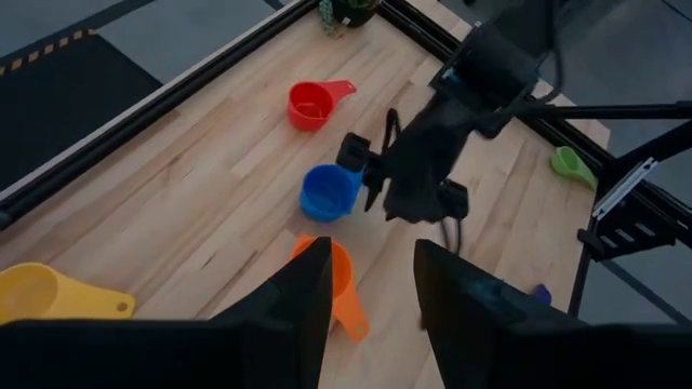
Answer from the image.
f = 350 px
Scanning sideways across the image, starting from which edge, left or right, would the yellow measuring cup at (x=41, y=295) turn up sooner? Left
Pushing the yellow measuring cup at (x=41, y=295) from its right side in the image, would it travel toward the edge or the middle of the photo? The edge
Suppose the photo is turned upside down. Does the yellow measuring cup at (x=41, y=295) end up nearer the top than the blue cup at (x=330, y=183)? Yes
